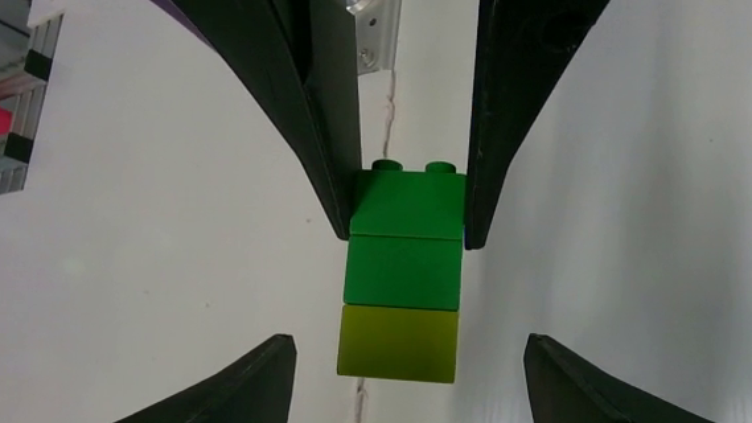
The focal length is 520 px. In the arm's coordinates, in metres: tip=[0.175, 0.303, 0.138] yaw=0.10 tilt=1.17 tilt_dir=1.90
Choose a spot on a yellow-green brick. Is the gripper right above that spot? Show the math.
Yellow-green brick: at (398, 341)
Spot straight below the gripper: (408, 351)
Error right in the picture ≈ 0.003 m
Error up in the picture ≈ 0.001 m
Picture right, in the arm's axes = (cos(yaw), sin(yaw)) = (cos(0.10), sin(0.10)) = (0.995, 0.100)
Picture up, in the arm's axes = (-sin(yaw), cos(yaw)) = (-0.100, 0.995)
Move = error right × picture right + error up × picture up = 0.003 × (0.995, 0.100) + 0.001 × (-0.100, 0.995) = (0.003, 0.001) m
New position = tip + move = (0.175, 0.303) + (0.003, 0.001) = (0.178, 0.304) m
Distance to move = √(0.003² + 0.001²) = 0.003 m
Lined up (within 0.02 m)? 0.003 < 0.02, so yes
